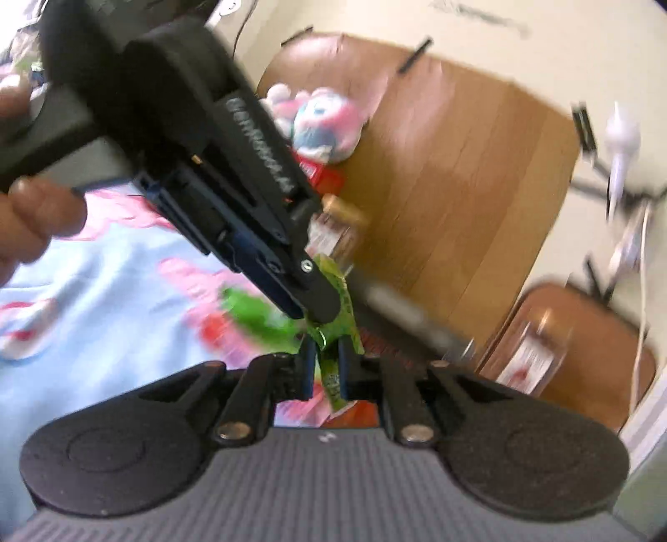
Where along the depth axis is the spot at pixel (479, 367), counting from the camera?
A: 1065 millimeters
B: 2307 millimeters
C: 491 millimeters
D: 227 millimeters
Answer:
C
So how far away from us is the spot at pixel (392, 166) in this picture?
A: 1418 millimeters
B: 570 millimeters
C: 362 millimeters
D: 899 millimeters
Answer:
B
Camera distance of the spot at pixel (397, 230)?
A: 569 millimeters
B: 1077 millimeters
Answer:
A
